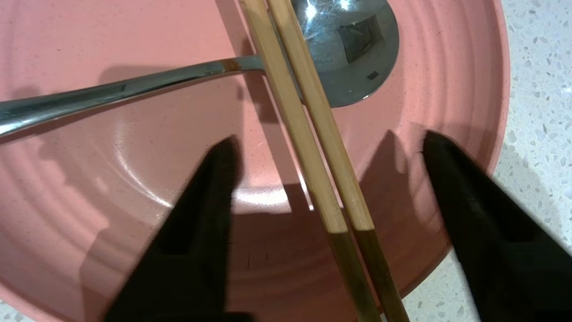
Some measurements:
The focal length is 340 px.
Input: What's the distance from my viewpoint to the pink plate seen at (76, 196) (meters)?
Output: Depth: 0.125 m.
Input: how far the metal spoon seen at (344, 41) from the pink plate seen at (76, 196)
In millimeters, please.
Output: Best guess: 115 mm.
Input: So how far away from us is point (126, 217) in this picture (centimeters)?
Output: Point (126, 217) sits about 12.8 cm away.
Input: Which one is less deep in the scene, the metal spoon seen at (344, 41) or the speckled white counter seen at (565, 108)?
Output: The metal spoon is closer to the camera.
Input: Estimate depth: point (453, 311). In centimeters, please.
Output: Somewhere near 14.0 cm.
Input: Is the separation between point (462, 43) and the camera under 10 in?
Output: yes
